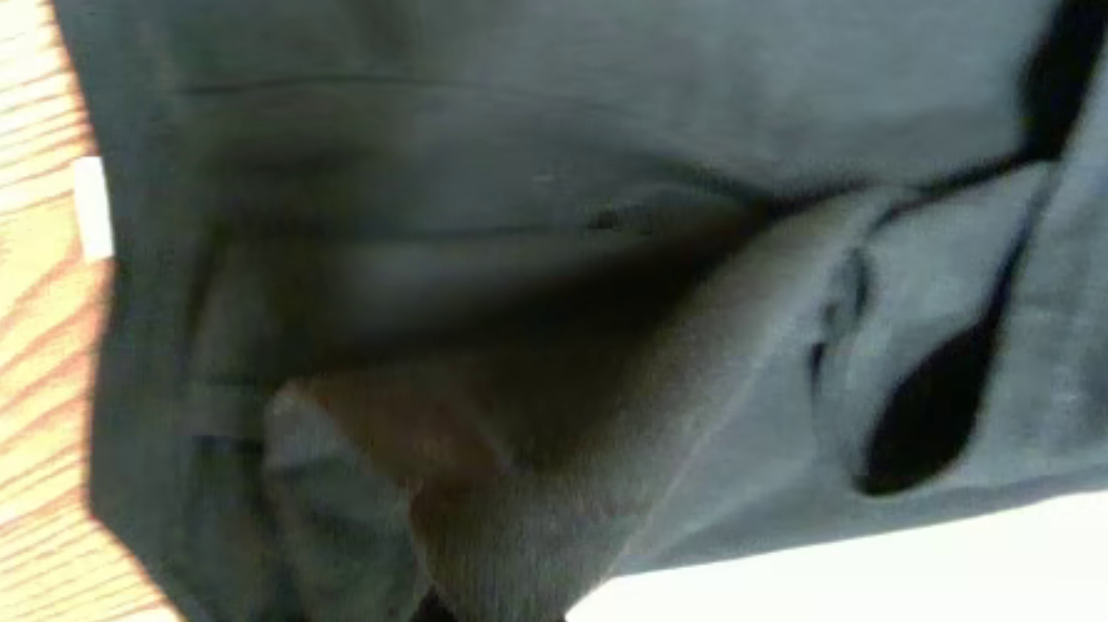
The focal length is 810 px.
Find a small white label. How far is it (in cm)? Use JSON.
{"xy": [90, 205], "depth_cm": 21.0}
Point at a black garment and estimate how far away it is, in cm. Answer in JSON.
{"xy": [700, 212], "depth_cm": 21.3}
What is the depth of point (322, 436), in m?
0.22
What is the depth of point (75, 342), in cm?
22.2
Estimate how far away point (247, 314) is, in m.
0.22
